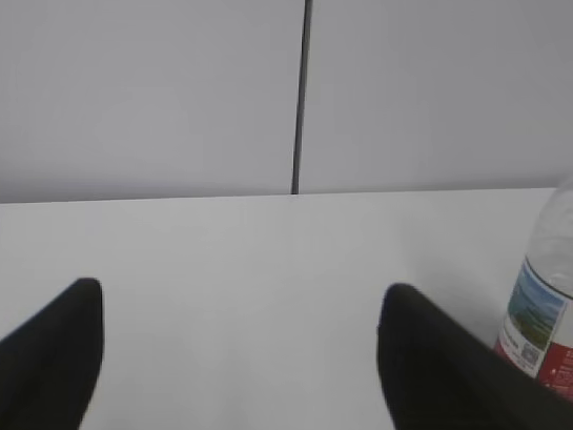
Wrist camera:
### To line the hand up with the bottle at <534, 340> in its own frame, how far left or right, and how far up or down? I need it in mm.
180 mm to the right, then 142 mm down

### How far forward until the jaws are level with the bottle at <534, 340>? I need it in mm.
roughly 162 mm

